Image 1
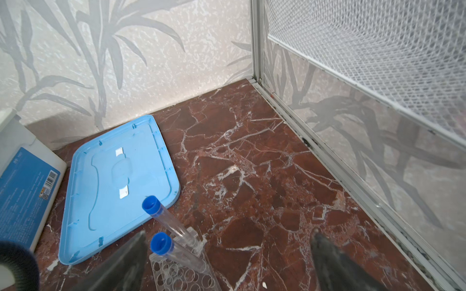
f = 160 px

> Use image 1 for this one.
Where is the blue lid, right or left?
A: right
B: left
B
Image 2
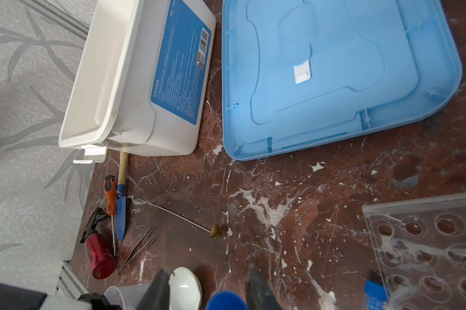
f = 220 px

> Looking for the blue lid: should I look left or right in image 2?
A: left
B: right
B
